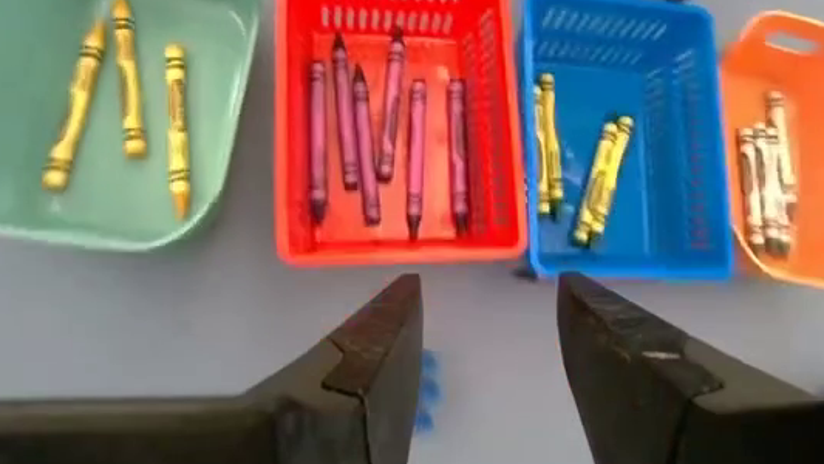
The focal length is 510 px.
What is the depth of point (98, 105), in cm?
25.4
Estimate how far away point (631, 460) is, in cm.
7.5
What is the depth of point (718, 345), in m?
0.313
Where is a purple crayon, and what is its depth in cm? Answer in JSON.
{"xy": [398, 48], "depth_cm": 28.9}
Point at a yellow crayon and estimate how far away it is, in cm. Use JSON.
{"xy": [91, 51], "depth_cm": 25.2}
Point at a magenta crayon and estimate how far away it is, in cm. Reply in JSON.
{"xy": [342, 76], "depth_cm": 27.8}
